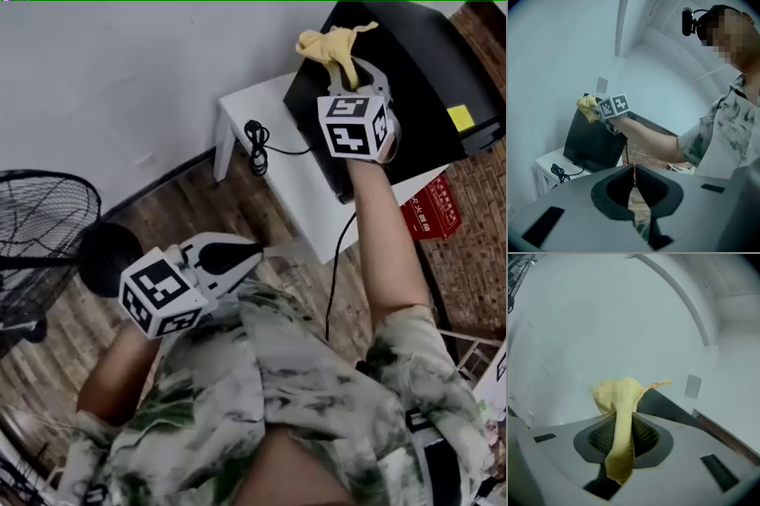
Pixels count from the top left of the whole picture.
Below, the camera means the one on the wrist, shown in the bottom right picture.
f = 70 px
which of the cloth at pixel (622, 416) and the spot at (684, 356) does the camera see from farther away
the spot at (684, 356)

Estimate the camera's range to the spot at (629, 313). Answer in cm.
35.6 cm

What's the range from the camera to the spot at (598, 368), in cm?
39.1 cm

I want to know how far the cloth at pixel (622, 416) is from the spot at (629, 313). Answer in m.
0.522 m

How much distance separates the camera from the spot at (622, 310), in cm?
33.7 cm

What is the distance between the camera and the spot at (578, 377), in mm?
360 mm

